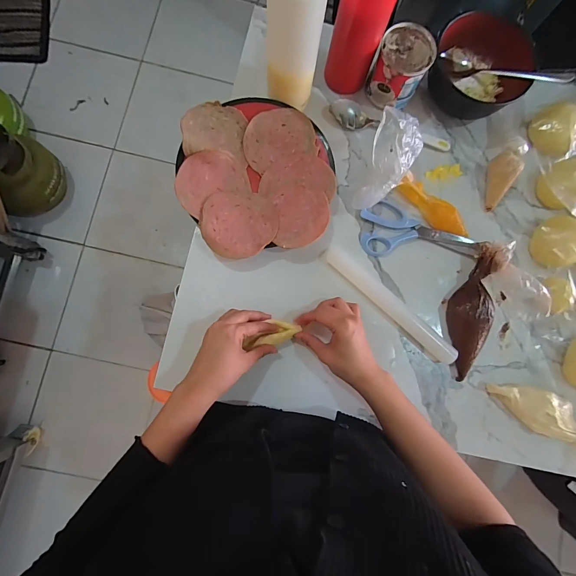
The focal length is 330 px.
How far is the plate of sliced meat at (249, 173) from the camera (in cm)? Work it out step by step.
Edge pixels: (249, 97), (249, 256)
True size ≈ 22.5 cm
Apparent size = 256 - 97 = 159 px
Distance from the camera = focal length × true size / apparent size = 330 × 22.5 / 159 = 46.7 cm
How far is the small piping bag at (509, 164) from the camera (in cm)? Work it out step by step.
Edge pixels: (502, 109), (498, 204)
True size ≈ 14.4 cm
Apparent size = √((502 - 498)² + (204 - 109)²) = 95 px
Distance from the camera = focal length × true size / apparent size = 330 × 14.4 / 95 = 50.0 cm
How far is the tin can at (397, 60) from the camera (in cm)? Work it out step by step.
Edge pixels: (414, 23), (381, 108)
True size ≈ 13.0 cm
Apparent size = √((414 - 381)² + (108 - 23)²) = 91 px
Distance from the camera = focal length × true size / apparent size = 330 × 13.0 / 91 = 47.1 cm
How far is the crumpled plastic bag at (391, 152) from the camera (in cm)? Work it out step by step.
Edge pixels: (395, 109), (360, 210)
True size ≈ 13.8 cm
Apparent size = √((395 - 360)² + (210 - 109)²) = 107 px
Distance from the camera = focal length × true size / apparent size = 330 × 13.8 / 107 = 42.6 cm
